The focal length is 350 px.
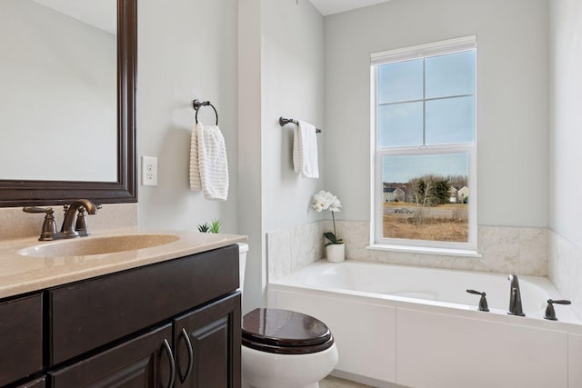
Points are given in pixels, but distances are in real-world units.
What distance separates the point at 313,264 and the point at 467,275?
1121mm

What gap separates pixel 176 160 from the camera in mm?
1740

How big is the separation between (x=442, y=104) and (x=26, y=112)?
8.72 feet

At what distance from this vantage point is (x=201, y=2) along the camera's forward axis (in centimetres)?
191

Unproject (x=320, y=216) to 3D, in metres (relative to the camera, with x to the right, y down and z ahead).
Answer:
(0.25, 0.20, 3.03)

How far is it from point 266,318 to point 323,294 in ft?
1.73

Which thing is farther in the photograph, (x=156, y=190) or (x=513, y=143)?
(x=513, y=143)

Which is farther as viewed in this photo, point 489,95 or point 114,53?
point 489,95

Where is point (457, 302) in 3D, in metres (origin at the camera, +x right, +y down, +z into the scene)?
(1.20, 0.78, 2.52)

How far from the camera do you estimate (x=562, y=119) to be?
6.67 feet

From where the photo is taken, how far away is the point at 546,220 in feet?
7.89

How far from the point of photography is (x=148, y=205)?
1.58 metres

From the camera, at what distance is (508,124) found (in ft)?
8.16

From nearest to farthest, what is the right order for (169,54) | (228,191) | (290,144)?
(169,54) → (228,191) → (290,144)

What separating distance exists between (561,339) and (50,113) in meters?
2.31

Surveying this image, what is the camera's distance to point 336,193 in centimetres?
308

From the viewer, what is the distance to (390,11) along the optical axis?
2.86 m

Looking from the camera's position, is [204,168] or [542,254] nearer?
[204,168]

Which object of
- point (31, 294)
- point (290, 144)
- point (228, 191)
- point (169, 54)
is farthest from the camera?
point (290, 144)

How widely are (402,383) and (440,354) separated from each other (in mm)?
272

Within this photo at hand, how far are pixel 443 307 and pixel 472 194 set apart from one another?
1144 millimetres

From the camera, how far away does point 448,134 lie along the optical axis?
2746 millimetres

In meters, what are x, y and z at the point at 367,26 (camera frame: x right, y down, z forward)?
(0.65, -1.41, 2.95)
